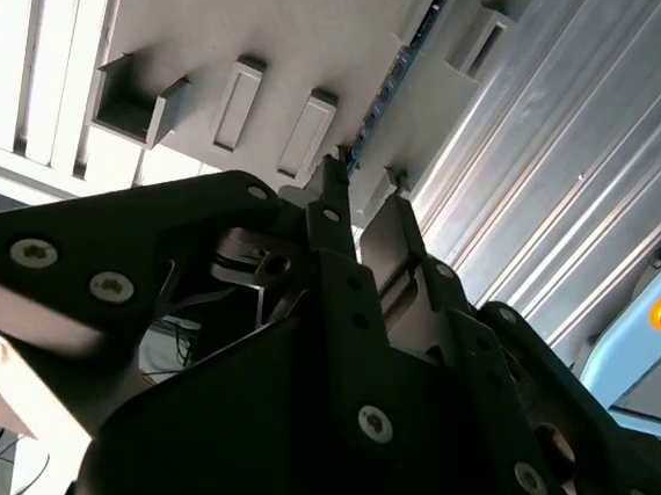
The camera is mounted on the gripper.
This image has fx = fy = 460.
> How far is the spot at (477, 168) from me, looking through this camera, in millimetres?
311 millimetres from the camera.
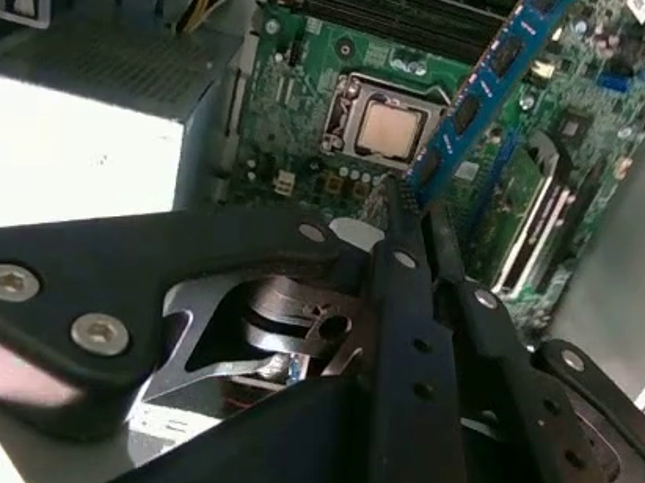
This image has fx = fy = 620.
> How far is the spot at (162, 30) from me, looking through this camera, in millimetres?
344 millimetres from the camera.
